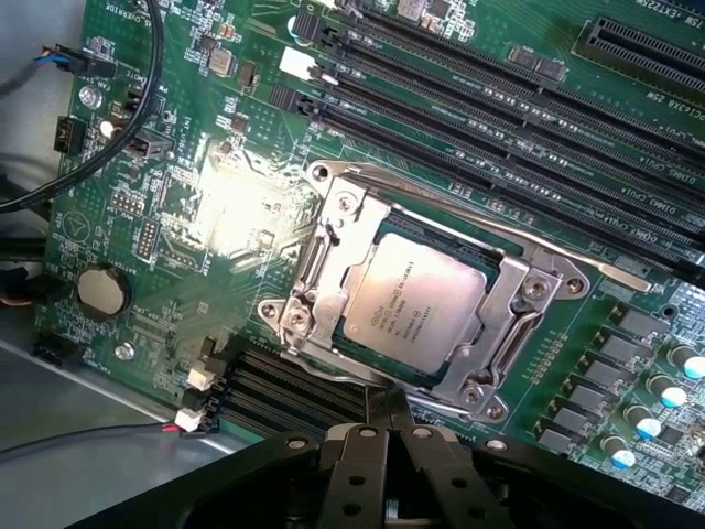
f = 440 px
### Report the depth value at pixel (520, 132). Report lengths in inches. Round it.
5 inches

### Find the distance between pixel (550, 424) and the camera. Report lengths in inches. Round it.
6 inches

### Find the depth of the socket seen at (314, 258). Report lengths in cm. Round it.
15 centimetres

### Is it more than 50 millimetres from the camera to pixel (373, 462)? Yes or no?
yes

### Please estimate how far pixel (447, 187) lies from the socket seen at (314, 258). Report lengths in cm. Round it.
5 centimetres

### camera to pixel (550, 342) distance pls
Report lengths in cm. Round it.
15 centimetres

